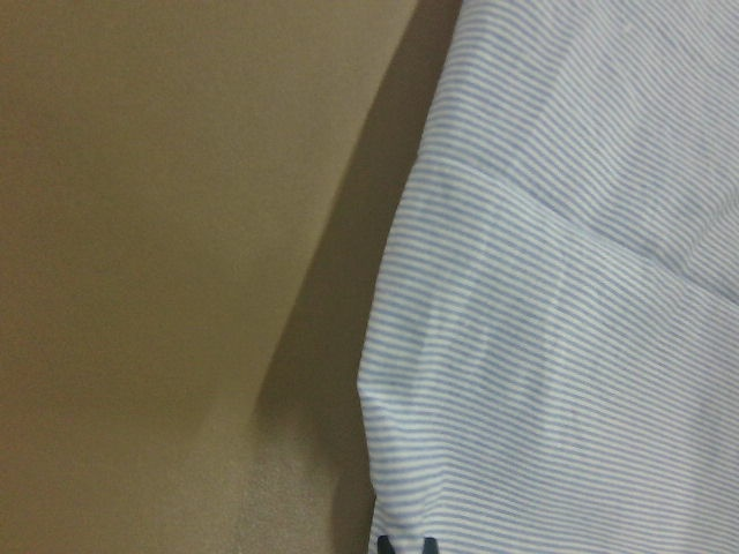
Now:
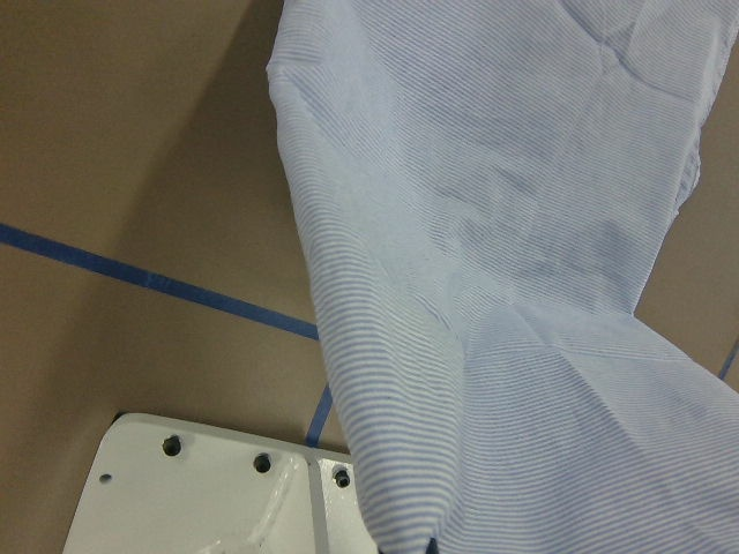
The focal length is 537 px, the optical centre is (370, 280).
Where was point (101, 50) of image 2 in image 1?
out of view
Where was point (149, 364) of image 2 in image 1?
out of view
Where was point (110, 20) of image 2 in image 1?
out of view
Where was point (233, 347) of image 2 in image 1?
out of view
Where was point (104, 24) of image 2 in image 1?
out of view
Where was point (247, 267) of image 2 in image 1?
out of view
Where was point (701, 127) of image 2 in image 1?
out of view
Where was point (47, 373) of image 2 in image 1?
out of view
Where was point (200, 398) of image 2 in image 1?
out of view
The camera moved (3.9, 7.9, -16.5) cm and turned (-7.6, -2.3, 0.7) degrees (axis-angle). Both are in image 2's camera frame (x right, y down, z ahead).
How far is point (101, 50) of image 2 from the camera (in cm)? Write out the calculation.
Match in image 1: out of view, so can't triangulate
Estimated depth ≈ 28.3 cm
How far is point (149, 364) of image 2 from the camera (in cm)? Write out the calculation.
Match in image 1: out of view, so can't triangulate
Estimated depth ≈ 32.5 cm
